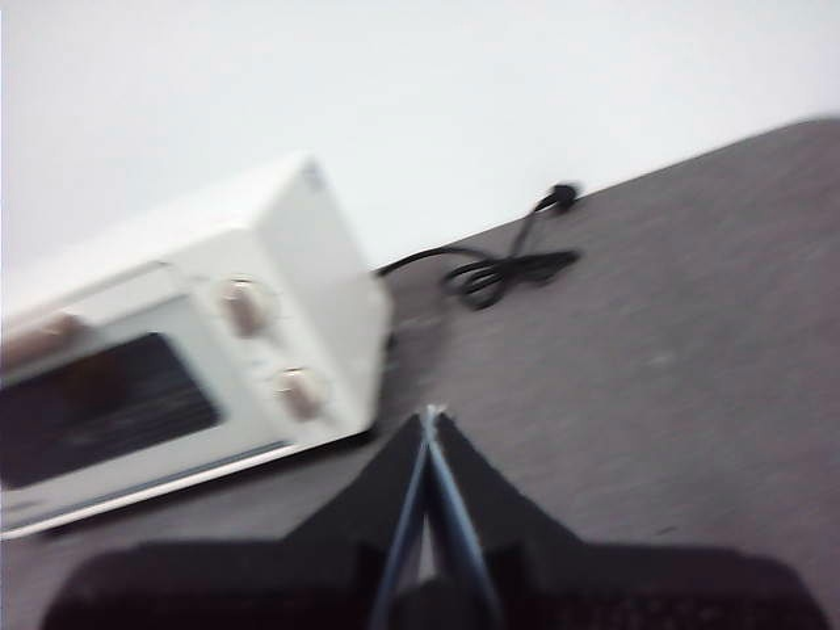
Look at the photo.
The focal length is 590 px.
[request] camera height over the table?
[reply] 10.8 in
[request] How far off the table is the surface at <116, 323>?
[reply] 6.8 in
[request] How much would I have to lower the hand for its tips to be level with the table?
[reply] 7.7 in
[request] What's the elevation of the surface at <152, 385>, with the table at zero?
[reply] 4.6 in
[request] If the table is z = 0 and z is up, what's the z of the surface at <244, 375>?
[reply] 4.1 in
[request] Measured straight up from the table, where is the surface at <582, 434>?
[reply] 0.0 in
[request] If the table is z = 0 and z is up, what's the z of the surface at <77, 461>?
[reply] 3.0 in
